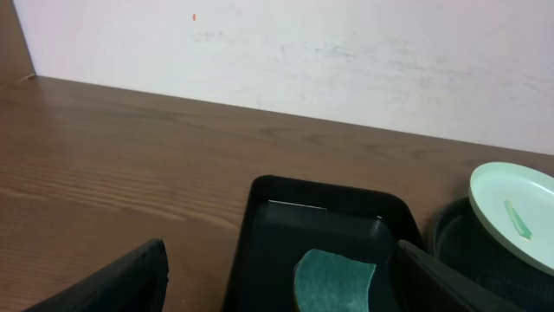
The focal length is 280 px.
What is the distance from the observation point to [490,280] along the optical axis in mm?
302

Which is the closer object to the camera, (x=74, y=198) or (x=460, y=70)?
(x=74, y=198)

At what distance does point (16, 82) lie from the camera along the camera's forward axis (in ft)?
1.868

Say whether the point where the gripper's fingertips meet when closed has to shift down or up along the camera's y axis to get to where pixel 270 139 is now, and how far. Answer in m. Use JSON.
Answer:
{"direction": "up", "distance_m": 0.065}

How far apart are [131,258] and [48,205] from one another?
0.324 meters

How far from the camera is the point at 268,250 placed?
296 mm

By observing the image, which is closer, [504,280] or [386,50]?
[504,280]

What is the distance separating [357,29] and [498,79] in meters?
0.302

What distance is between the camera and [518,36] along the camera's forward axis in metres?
0.515

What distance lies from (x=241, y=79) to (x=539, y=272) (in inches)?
21.66

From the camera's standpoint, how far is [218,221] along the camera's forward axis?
32.8cm

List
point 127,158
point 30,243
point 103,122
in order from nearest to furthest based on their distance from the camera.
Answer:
point 30,243
point 127,158
point 103,122

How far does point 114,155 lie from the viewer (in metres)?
0.407

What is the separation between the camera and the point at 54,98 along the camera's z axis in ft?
1.755

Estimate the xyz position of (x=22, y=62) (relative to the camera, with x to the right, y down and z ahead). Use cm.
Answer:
(-53.3, -19.4, 57.8)

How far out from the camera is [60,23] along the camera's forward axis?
0.558 metres

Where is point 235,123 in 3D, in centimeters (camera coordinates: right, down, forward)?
(-8.3, -6.4, 54.6)

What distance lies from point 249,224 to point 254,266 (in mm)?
54

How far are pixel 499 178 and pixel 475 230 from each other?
0.114 meters

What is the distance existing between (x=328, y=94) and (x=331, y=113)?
41 mm

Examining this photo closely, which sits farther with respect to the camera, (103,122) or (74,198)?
(103,122)

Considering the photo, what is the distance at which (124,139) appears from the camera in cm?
44.9

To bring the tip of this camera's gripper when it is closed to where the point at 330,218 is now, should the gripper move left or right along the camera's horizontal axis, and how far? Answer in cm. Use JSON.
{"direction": "right", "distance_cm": 6.4}

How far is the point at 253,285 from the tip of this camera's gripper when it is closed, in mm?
187

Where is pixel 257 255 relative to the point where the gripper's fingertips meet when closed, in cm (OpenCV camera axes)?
(-2.1, 6.8, 19.3)

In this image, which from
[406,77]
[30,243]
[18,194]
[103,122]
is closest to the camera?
[30,243]

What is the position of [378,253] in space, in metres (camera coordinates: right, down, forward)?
(0.111, 0.108, 0.312)
